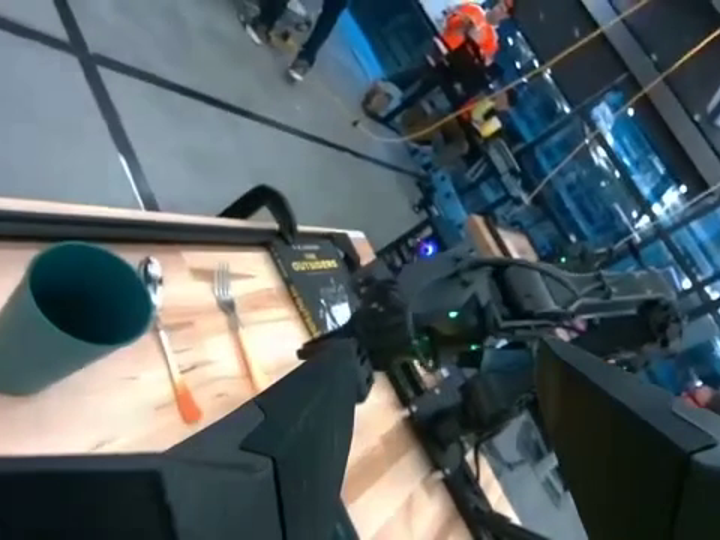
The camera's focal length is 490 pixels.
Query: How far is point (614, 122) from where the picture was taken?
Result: Close to 4.11 m.
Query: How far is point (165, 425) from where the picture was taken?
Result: Close to 0.45 m.
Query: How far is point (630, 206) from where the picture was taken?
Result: Close to 4.11 m.
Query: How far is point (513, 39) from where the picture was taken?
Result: Close to 4.43 m.
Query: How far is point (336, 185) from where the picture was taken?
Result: Close to 3.26 m.
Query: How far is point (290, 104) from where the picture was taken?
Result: Close to 3.36 m.
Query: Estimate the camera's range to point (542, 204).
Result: 4.40 m.
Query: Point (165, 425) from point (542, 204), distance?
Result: Roughly 4.44 m in a straight line.
